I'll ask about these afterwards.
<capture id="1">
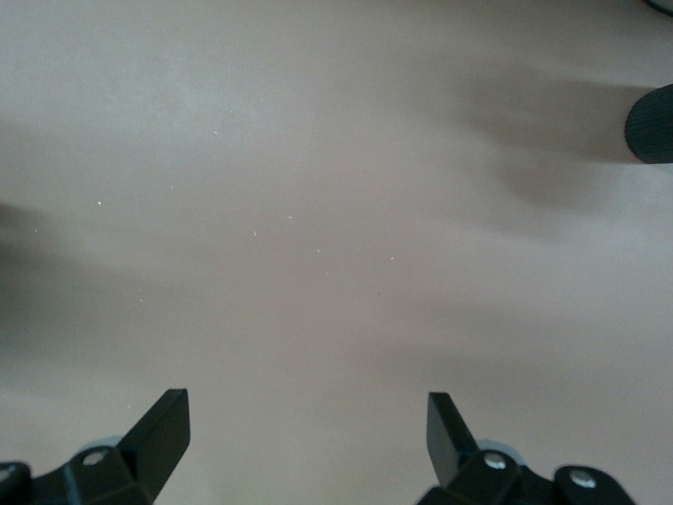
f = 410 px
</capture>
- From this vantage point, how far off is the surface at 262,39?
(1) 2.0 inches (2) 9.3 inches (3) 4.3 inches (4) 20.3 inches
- (4)
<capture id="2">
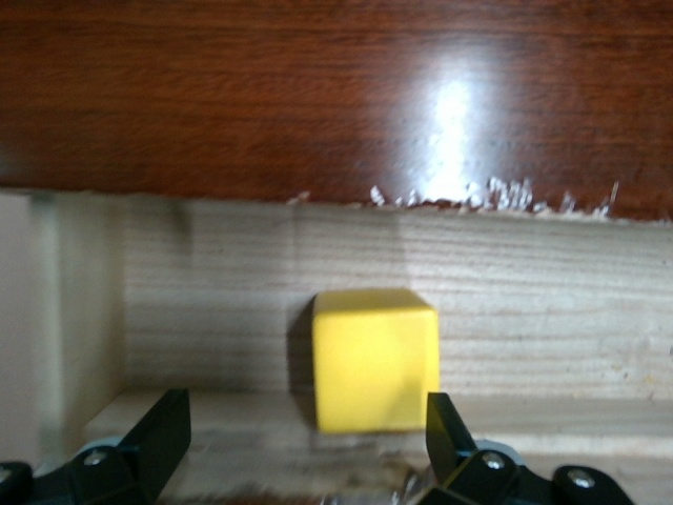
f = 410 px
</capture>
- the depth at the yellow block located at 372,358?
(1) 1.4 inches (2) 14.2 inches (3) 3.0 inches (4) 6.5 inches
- (4)
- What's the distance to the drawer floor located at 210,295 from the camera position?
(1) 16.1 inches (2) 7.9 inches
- (2)
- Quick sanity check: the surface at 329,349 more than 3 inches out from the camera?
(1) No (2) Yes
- (2)
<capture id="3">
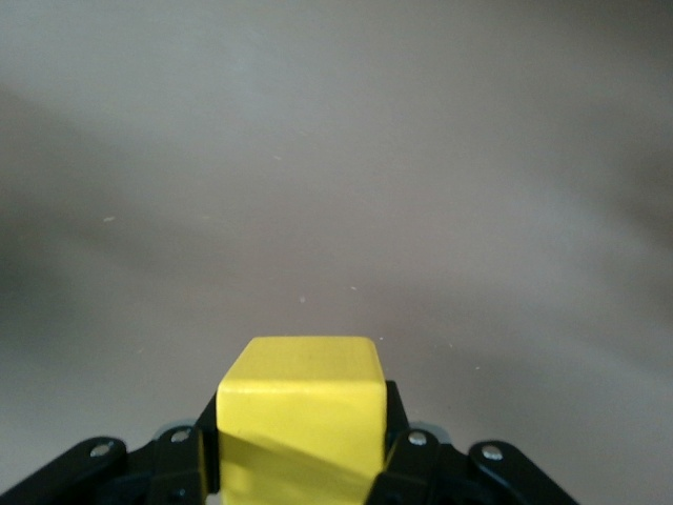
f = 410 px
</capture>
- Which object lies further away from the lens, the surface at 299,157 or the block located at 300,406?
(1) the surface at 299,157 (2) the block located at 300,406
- (1)
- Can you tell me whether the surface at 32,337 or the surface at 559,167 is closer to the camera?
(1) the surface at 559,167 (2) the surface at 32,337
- (1)
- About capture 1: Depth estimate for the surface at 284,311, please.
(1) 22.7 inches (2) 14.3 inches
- (1)
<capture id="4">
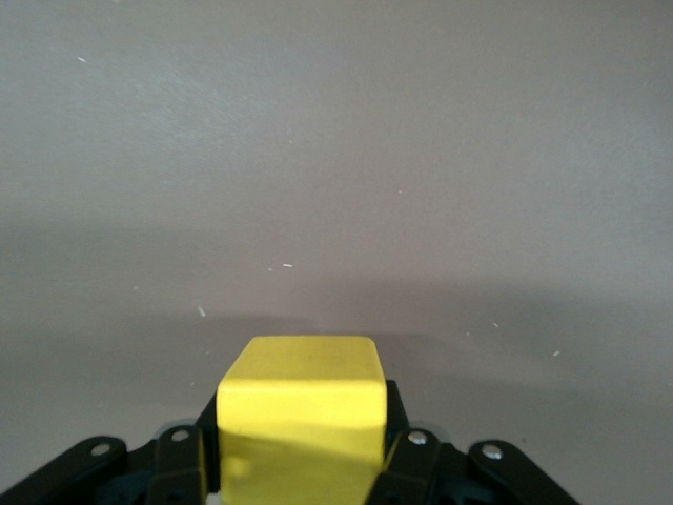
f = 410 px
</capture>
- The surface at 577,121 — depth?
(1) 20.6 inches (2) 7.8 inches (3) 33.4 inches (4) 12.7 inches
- (2)
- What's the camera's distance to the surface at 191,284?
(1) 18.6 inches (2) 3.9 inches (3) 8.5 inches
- (3)
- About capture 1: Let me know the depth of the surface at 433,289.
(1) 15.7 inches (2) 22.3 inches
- (2)
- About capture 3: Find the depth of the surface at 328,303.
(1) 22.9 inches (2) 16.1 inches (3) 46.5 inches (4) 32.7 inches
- (2)
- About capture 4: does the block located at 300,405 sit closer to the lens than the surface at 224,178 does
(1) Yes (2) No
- (1)
